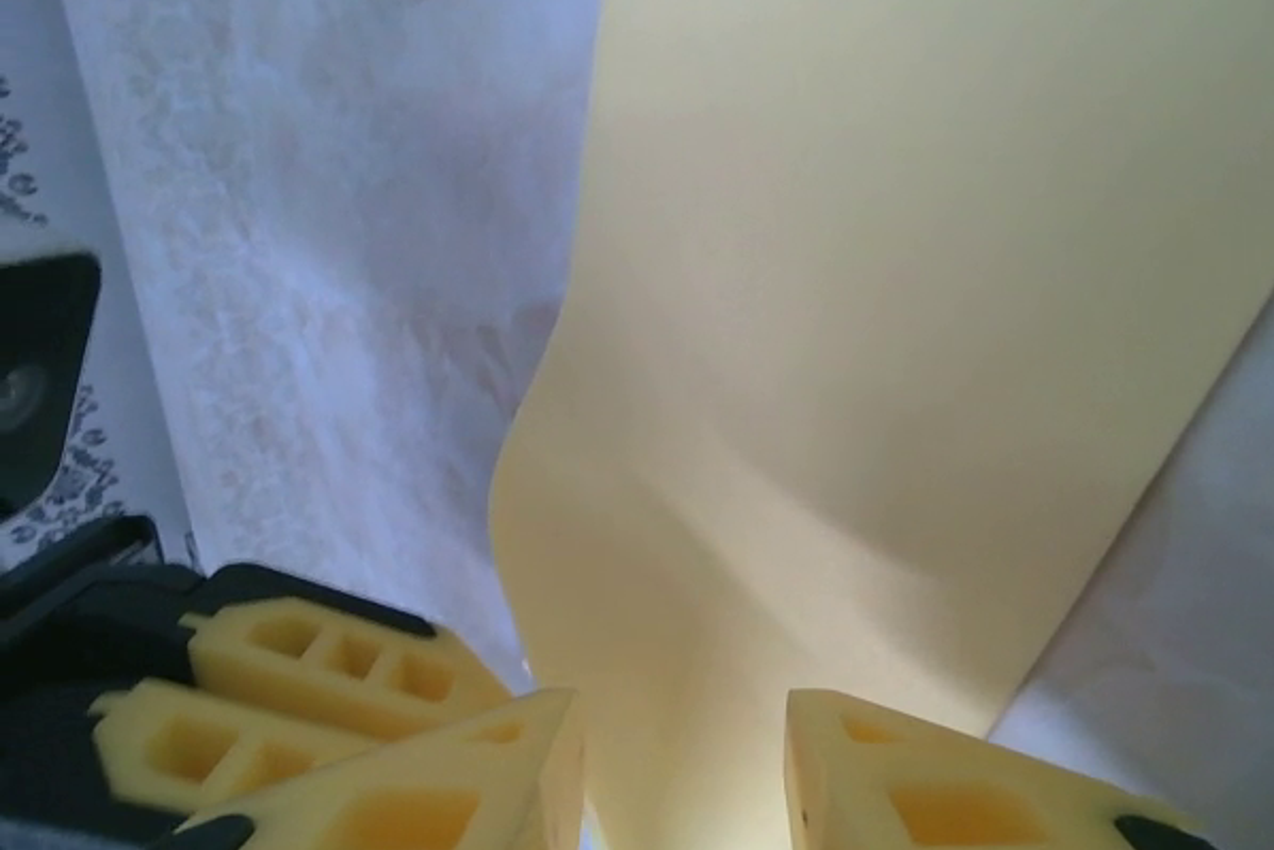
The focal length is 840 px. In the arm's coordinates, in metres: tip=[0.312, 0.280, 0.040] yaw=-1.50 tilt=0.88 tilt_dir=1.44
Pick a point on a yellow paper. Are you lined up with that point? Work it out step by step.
Yellow paper: at (959, 169)
Spot straight below the gripper: (859, 633)
Error right in the picture ≈ 0.011 m
Error up in the picture ≈ 0.060 m
Picture right, in the arm's axes = (cos(yaw), sin(yaw)) = (cos(-1.50), sin(-1.50)) = (0.071, -0.997)
Picture up, in the arm's axes = (-sin(yaw), cos(yaw)) = (0.997, 0.071)
Move = error right · picture right + error up · picture up = 0.011 · (0.071, -0.997) + 0.060 · (0.997, 0.071) = (0.061, -0.007) m
New position = tip + move = (0.312, 0.280) + (0.061, -0.007) = (0.373, 0.273) m
Length of the move = √(0.061² + (-0.007)²) = 0.061 m
Lined up (within 0.02 m)? 0.061 ≥ 0.02, so no
